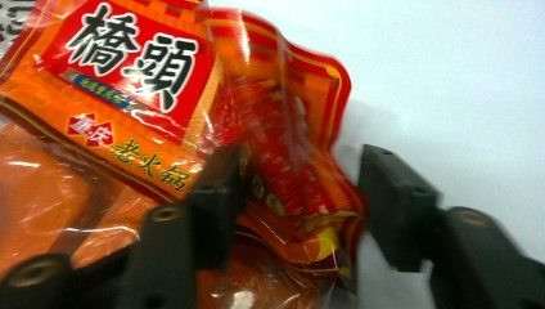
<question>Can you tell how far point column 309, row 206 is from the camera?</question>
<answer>~7.9 centimeters.</answer>
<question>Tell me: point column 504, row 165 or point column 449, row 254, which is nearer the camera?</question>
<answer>Point column 449, row 254.</answer>
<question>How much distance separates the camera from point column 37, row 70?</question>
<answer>~12.7 centimeters.</answer>
